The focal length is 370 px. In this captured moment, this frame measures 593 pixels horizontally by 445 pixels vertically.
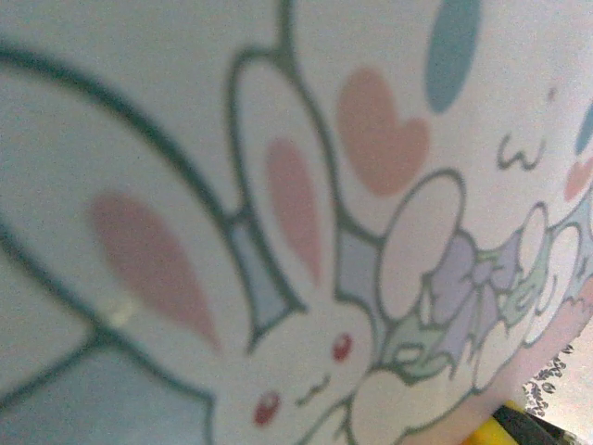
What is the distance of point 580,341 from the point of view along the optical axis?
0.480 metres

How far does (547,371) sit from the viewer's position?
1.631 feet

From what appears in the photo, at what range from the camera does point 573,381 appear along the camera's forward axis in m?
0.478
